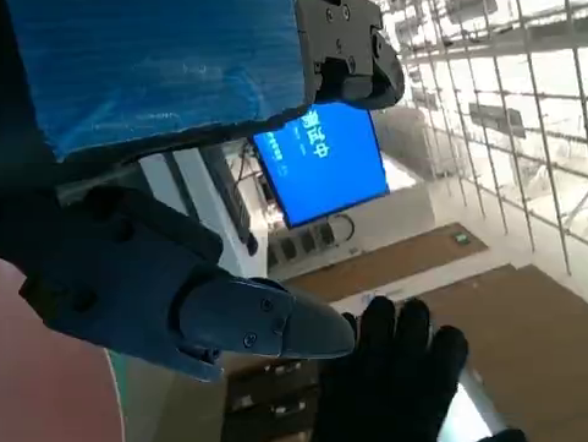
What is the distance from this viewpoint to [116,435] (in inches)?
12.71

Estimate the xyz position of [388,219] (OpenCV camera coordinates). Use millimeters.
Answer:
(934, -14, 4721)

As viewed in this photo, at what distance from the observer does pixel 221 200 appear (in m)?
1.297

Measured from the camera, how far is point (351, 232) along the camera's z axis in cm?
475.6

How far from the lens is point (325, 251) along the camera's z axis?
15.491 feet

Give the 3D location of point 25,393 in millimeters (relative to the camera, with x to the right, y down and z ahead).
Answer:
(-173, 111, 318)

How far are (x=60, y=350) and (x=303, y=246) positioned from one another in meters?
4.421

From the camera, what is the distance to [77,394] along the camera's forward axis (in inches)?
12.96

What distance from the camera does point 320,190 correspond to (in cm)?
144.4

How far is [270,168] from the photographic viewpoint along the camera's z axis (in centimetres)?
141.0

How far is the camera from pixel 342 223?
4740mm

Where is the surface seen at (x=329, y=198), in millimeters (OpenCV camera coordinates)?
(109, -67, 1456)

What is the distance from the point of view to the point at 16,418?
0.314 meters
